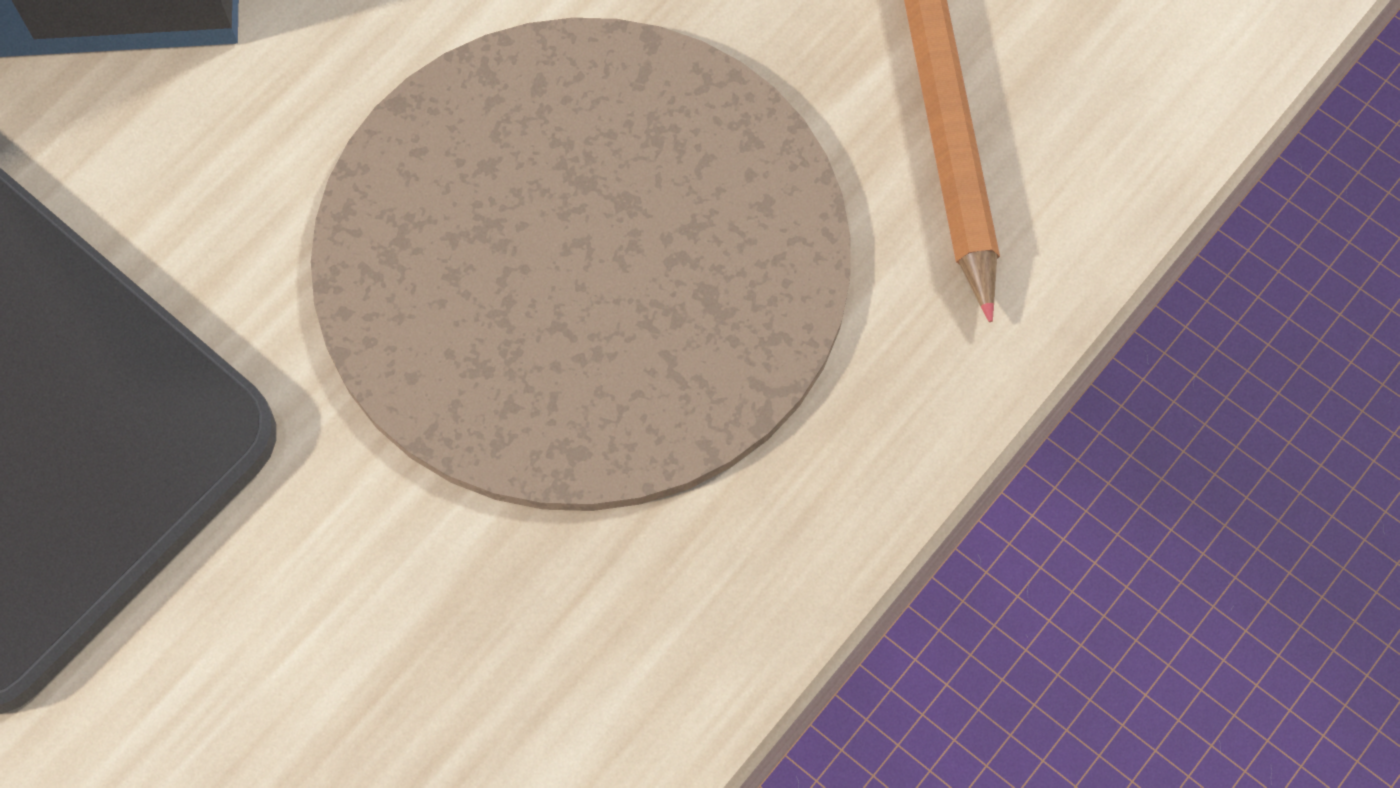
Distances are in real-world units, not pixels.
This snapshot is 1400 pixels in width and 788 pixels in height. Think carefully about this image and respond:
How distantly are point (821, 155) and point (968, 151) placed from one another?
29 mm

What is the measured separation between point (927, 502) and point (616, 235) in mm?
79

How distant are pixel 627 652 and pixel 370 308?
83 millimetres

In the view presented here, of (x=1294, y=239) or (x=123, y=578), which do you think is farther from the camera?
(x=1294, y=239)

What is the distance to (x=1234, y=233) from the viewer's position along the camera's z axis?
1.336 metres

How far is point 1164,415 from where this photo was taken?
1.286 meters

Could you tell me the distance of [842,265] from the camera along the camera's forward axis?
1.263 ft

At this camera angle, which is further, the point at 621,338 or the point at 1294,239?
the point at 1294,239

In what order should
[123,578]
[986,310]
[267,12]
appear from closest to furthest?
1. [123,578]
2. [986,310]
3. [267,12]

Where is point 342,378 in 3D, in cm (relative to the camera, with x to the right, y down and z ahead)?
(-6.8, -0.3, 37.6)

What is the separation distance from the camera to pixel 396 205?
389 millimetres

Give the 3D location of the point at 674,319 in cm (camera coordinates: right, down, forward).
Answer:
(-0.5, -1.4, 38.0)

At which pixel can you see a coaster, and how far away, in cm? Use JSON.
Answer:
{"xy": [581, 263], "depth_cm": 38.5}

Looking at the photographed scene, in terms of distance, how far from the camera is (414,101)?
0.398m

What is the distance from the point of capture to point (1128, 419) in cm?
128.5

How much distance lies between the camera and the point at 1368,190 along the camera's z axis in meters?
1.348

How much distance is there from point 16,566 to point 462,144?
0.117 meters

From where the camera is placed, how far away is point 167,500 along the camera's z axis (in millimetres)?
362
